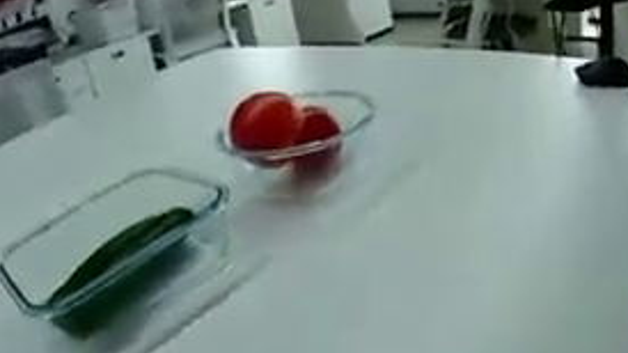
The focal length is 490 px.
(1) Is the tomato seen at column 267, row 118 under 4 in wide? Write 1 for yes and 0 for no.
Solution: 1
(2) The black mouse stays where it is. Does the tomato seen at column 267, row 118 need to be moved left or right to reach it?
Solution: right
